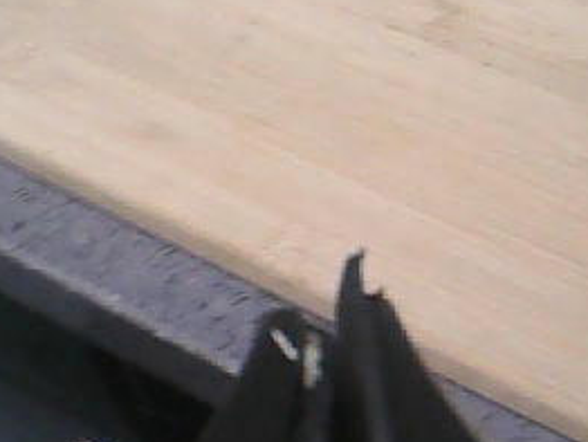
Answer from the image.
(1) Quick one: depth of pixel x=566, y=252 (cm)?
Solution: 35.5
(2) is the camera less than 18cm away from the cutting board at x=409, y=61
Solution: nope
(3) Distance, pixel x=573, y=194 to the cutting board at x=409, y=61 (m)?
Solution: 0.077
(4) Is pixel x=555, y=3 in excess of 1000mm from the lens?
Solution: nope
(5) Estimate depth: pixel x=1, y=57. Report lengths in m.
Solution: 0.405
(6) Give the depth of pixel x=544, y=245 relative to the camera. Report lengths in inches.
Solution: 14.0
